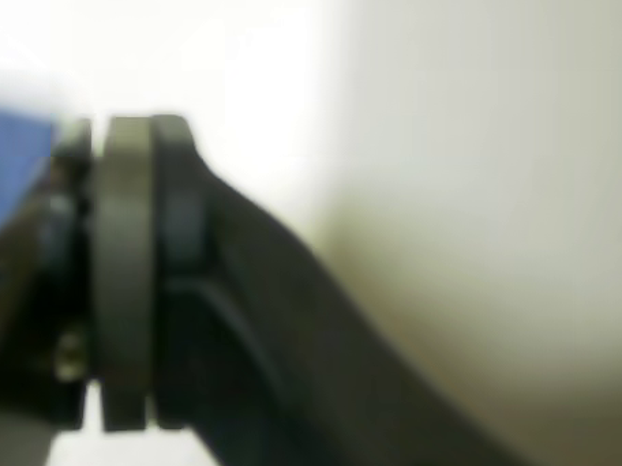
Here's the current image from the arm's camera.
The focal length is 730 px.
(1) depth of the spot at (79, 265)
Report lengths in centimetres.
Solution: 9.1 cm
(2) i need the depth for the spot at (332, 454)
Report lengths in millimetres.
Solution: 64 mm
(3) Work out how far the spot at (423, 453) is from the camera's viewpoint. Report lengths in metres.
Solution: 0.066 m
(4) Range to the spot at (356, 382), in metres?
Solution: 0.073 m
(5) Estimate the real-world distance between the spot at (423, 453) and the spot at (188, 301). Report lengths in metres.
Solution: 0.034 m
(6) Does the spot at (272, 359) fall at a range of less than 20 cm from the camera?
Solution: yep
